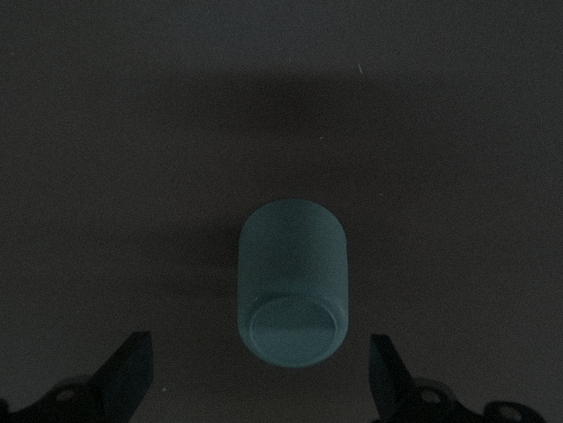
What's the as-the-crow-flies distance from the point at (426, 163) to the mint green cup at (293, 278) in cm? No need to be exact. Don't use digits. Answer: Twelve centimetres
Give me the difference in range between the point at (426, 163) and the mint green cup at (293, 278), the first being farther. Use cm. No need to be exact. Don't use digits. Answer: Five centimetres
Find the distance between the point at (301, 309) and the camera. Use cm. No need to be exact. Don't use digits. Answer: Eighteen centimetres
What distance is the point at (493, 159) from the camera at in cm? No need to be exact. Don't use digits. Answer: Twenty-three centimetres
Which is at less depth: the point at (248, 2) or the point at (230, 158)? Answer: The point at (248, 2)
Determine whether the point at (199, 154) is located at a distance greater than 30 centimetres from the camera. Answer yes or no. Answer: No
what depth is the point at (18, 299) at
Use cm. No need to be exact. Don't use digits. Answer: Twenty-eight centimetres
